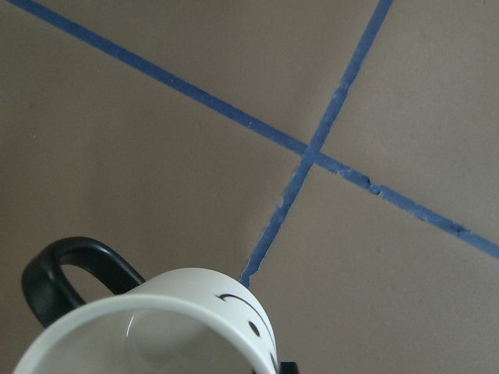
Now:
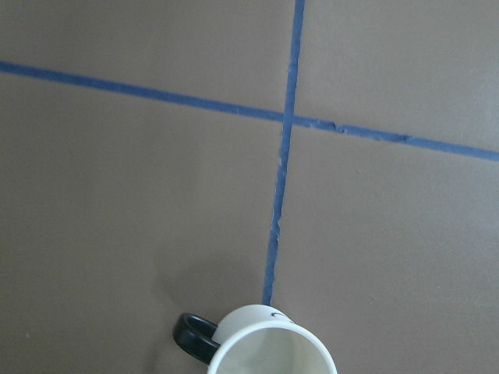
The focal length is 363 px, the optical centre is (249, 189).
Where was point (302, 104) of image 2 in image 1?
[335, 141]
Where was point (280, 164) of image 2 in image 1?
[280, 205]
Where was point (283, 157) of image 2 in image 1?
[287, 199]
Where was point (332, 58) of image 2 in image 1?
[395, 97]
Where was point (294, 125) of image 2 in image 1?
[315, 165]
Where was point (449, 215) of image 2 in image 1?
[486, 353]
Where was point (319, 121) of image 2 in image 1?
[350, 169]
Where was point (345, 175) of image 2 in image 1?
[359, 250]
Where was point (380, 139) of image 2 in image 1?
[425, 219]
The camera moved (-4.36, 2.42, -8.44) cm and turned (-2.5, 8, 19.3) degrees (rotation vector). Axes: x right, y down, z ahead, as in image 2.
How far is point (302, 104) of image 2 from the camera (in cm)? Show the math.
In image 1: (335, 141)
Lens distortion: small
Without the rotation = (335, 141) rotated by (2.5, -8, -19.3) degrees = (261, 109)
Disparity in x = 261 - 302 = -41 px
Pixels from centre = 261 - 249 = 12 px
Depth = (focal length * move right - pixels from centre * move ahead) / disparity = (363 * (-4.36) - 12 * (-8.44)) / (-41) = (-1582.68 - (-101.28)) / (-41) = -1481.4 / (-41) = 36.1 cm
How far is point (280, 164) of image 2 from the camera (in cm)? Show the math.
In image 1: (280, 205)
Lens distortion: small
Without the rotation = (280, 205) rotated by (2.5, -8, -19.3) degrees = (231, 187)
Disparity in x = 231 - 280 = -49 px
Pixels from centre = 231 - 249 = -18 px
Depth = (focal length * move right - pixels from centre * move ahead) / disparity = (363 * (-4.36) - (-18) * (-8.44)) / (-49) = (-1582.68 - 151.92) / (-49) = -1734.6 / (-49) = 35.4 cm
